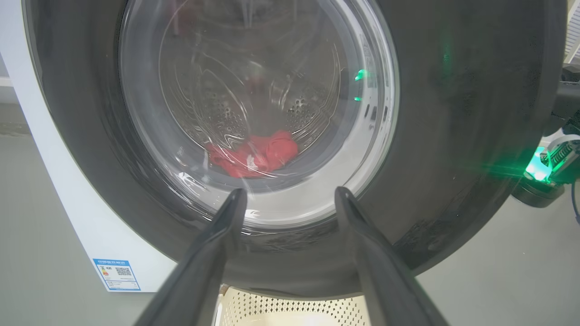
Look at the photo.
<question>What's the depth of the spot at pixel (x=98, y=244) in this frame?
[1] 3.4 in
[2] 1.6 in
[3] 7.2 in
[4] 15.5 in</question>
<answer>[4] 15.5 in</answer>
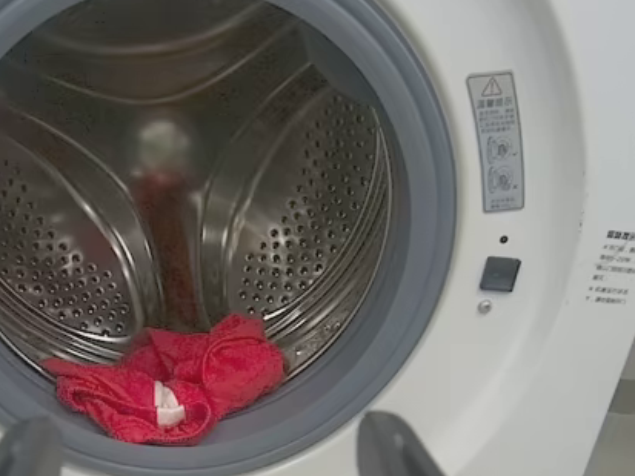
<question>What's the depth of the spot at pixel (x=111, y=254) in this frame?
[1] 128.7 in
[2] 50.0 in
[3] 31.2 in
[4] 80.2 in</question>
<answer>[3] 31.2 in</answer>
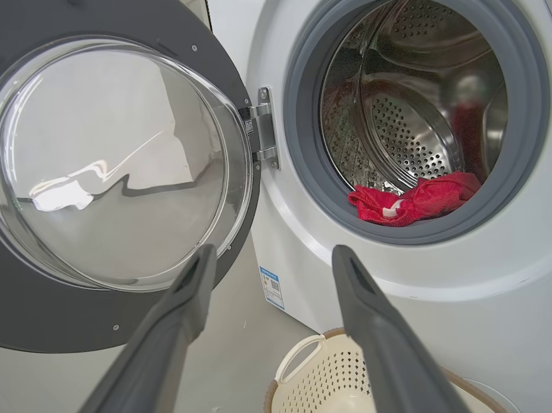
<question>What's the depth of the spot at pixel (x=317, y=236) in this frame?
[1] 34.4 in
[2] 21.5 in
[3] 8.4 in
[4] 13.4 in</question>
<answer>[2] 21.5 in</answer>
